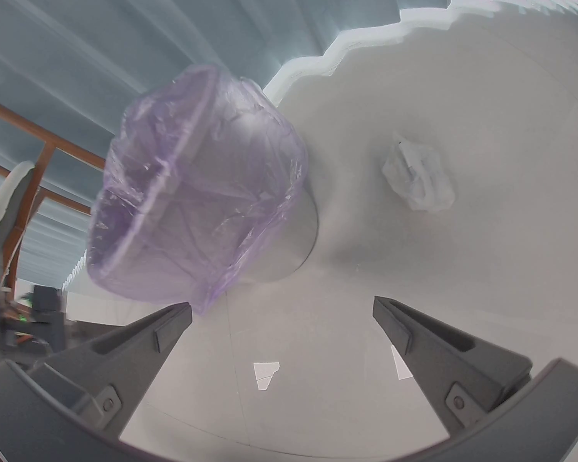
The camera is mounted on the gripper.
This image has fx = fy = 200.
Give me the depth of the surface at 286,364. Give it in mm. ~281 millimetres
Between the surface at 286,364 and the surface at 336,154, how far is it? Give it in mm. ~354 millimetres
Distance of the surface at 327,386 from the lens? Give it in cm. ~24.8 centimetres
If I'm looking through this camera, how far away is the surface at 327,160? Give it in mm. ~330 millimetres
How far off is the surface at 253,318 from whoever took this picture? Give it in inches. ~12.8 inches
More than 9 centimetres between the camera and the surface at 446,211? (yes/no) Yes
